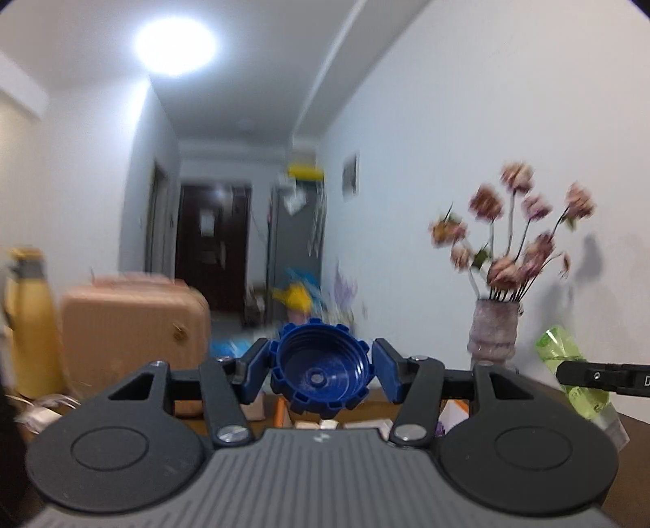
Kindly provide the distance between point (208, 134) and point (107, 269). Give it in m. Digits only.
2.546
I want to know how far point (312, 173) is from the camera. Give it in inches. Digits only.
127.1
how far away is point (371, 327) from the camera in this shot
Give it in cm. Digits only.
192.9
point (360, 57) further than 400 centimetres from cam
No.
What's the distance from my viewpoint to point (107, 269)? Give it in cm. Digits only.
218.1
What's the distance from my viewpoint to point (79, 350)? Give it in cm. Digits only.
40.2
